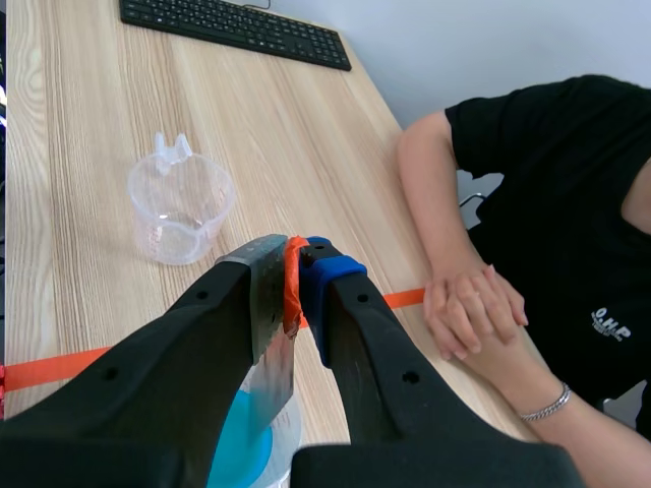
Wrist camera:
Operator: What's the 3D distance the black keyboard at pixel x=233, y=25 to the blue liquid at pixel x=241, y=447 in mm? Number only.
Robot: 672
Operator: Compare the depth of the black keyboard at pixel x=233, y=25 and the blue liquid at pixel x=241, y=447. Which is farther?
Robot: black keyboard
Operator: Tell me which of the surface at x=472, y=367 and the surface at x=98, y=241 sits nearer to the lens.
Robot: surface at x=98, y=241
Operator: How far into the scene is the surface at x=348, y=349, counting from the camera in mm? Number only.
Robot: 87
Operator: the depth at the surface at x=568, y=25 in mm? Number only.
Robot: 697
Operator: Camera distance of the surface at x=20, y=401 in mm? Number only.
Robot: 296
